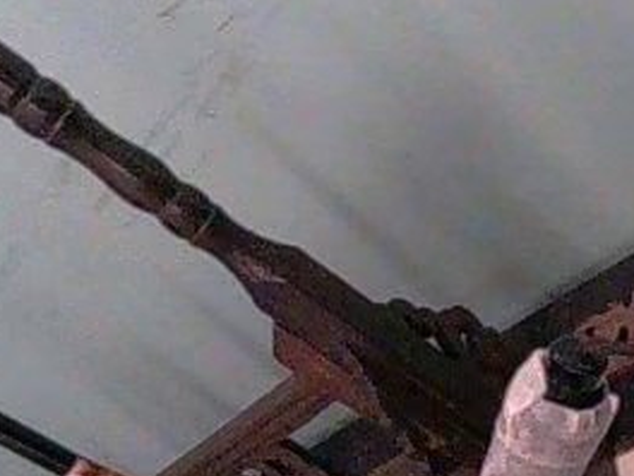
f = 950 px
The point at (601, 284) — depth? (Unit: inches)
14.2 inches
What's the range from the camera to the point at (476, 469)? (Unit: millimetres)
254 millimetres
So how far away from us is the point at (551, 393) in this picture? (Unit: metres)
0.127 metres
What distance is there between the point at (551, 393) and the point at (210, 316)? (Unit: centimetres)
31.6 centimetres
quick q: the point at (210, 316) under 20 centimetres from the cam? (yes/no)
No
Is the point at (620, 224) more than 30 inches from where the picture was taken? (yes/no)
No
